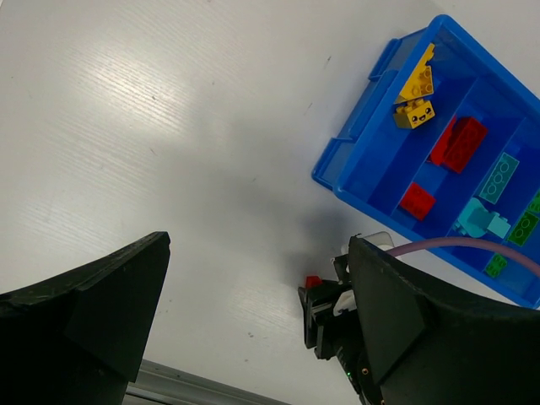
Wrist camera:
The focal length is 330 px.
Does the end effector have to travel left to line up with the yellow lego @ 409,116?
Answer: no
Tell me which way, left or right, the TCP should go for the red lego @ 417,200. Reply in plain English.
Answer: Right!
Given the gripper's current pointing direction, how far ahead of the fingertips is the yellow lego @ 409,116? Reply in plain English.
Answer: Approximately 24 centimeters.
Still short of the red lego @ 417,200 after the jaws advance 38 centimeters straight ahead?
Answer: no
